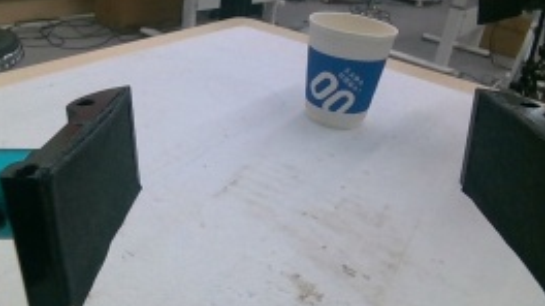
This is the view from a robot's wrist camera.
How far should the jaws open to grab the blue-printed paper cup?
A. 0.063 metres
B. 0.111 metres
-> A. 0.063 metres
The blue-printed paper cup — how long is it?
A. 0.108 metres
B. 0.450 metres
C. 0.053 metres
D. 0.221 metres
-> A. 0.108 metres
